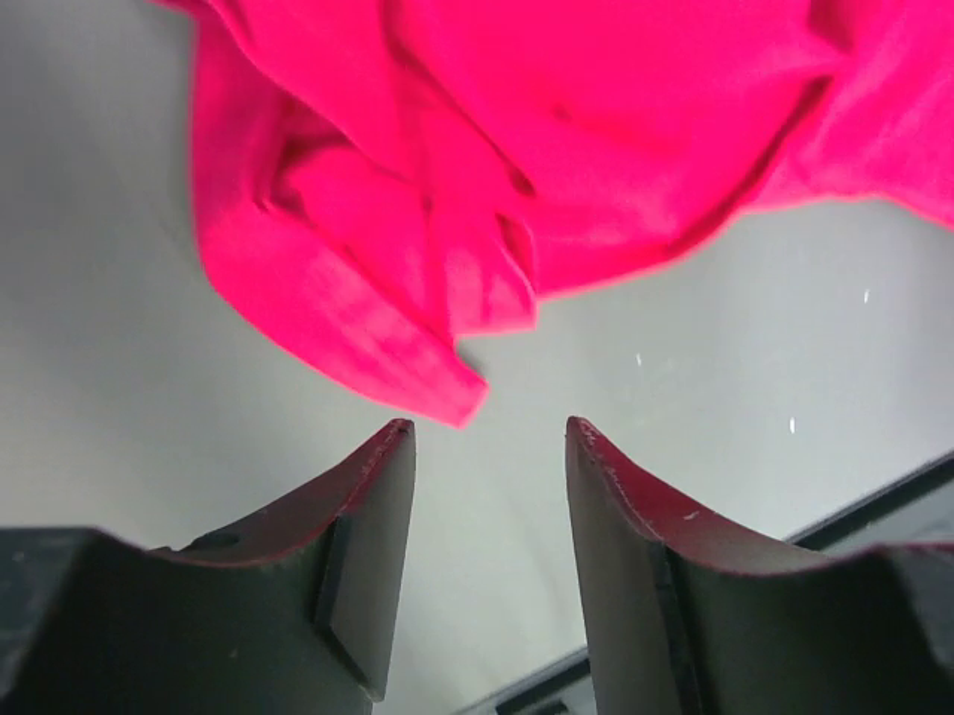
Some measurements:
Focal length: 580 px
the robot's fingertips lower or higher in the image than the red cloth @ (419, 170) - Lower
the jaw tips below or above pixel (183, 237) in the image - Below
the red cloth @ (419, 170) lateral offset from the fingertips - Left: 25 mm
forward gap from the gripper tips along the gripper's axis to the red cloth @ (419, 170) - 102 mm
